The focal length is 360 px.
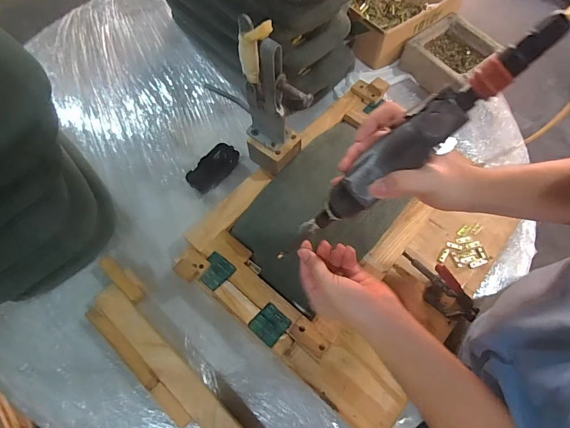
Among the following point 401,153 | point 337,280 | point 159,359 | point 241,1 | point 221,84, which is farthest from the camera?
point 221,84

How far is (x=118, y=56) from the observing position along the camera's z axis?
0.830 metres

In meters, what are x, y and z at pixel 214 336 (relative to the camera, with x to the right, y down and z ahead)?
(-0.114, 0.197, 0.583)

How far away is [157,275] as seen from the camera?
625 mm

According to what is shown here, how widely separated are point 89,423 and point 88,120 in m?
0.555

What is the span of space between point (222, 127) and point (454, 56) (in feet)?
1.854

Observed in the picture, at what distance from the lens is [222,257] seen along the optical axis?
1.875ft

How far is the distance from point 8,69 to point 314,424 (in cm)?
58.0

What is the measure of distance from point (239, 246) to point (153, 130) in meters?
0.341

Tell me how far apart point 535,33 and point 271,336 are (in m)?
0.456

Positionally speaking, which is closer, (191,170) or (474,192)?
(474,192)

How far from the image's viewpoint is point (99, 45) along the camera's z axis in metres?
0.840

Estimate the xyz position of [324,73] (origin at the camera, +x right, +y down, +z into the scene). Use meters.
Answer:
(0.081, -0.284, 0.717)

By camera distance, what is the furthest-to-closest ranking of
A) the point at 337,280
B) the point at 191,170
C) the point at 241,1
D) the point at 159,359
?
1. the point at 191,170
2. the point at 241,1
3. the point at 159,359
4. the point at 337,280

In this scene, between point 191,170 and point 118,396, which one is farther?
point 191,170

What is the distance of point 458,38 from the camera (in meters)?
0.813

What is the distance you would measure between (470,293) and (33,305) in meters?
0.725

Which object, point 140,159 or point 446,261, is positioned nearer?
point 446,261

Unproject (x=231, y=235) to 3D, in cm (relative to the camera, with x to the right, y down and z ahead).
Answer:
(-8.7, 3.5, 58.8)

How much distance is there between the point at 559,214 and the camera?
353 millimetres

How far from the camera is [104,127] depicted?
74.8cm

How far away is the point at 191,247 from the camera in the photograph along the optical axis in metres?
0.583

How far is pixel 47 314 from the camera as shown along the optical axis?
591 mm
